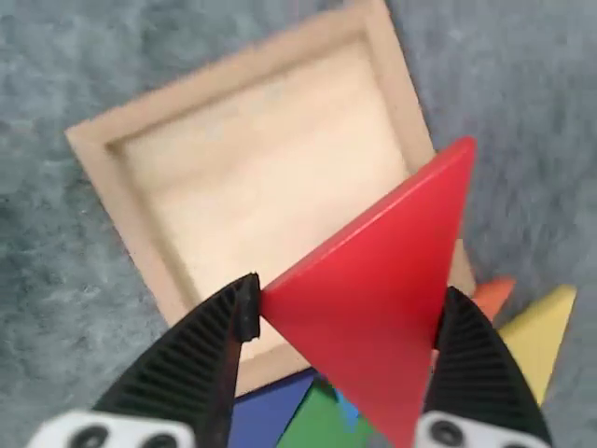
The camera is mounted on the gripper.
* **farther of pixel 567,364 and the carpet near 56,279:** pixel 567,364
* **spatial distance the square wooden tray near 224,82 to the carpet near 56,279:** 10.5 centimetres
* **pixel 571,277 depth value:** 19.5 centimetres
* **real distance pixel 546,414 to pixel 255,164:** 18.8 centimetres
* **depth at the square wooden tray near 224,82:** 15.9 centimetres
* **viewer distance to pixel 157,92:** 15.5 centimetres
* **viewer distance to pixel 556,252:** 19.1 centimetres
